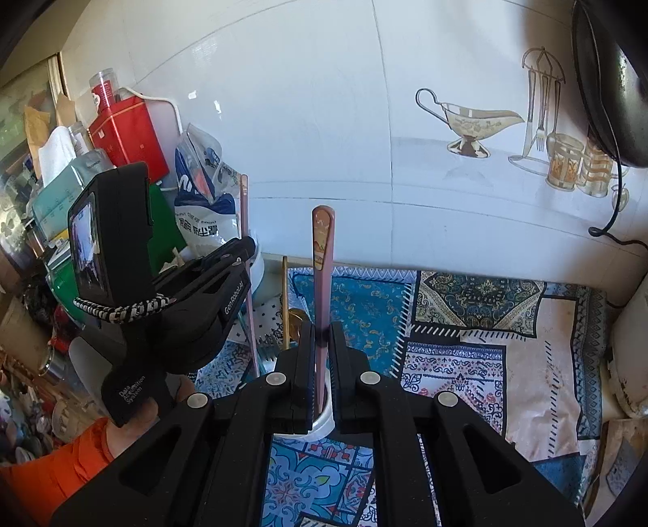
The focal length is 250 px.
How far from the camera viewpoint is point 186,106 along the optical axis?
305mm

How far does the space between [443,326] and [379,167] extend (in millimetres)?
262

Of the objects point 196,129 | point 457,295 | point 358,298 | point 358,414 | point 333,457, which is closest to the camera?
point 358,414

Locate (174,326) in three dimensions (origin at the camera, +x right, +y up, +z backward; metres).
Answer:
(-0.066, -0.027, -0.100)

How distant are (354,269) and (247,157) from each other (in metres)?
0.247

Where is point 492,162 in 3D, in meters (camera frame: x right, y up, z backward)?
(0.212, 0.127, -0.226)

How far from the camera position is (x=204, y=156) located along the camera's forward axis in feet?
0.893

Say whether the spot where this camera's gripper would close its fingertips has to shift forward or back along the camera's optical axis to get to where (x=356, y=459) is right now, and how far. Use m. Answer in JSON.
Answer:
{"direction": "forward", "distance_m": 0.113}

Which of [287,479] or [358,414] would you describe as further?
[287,479]

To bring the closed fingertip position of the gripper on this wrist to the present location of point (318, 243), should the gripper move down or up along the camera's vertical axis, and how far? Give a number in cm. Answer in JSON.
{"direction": "up", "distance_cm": 4.5}

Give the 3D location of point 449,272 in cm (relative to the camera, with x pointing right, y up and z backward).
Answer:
(21.5, -0.7, -36.3)

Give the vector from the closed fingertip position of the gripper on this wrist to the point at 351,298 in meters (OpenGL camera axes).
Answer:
(0.060, -0.017, -0.305)

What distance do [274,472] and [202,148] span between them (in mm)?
437

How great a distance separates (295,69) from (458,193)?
257 millimetres

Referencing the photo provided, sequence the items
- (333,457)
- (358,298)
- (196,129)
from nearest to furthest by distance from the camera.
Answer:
(333,457)
(196,129)
(358,298)

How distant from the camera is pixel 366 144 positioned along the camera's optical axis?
0.279 metres

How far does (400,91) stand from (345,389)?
0.943 feet

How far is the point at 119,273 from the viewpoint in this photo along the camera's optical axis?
3.06 inches

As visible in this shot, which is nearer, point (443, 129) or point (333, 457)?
point (443, 129)

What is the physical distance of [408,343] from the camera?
0.352 meters

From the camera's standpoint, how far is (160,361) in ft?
0.297

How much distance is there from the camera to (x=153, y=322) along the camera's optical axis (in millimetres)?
95

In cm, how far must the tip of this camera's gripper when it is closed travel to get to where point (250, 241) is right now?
12.7

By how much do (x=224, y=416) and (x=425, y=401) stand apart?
6.0 centimetres

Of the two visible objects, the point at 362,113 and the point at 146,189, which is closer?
the point at 146,189

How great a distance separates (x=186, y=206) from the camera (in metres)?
0.319

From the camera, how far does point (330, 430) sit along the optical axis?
26.8cm
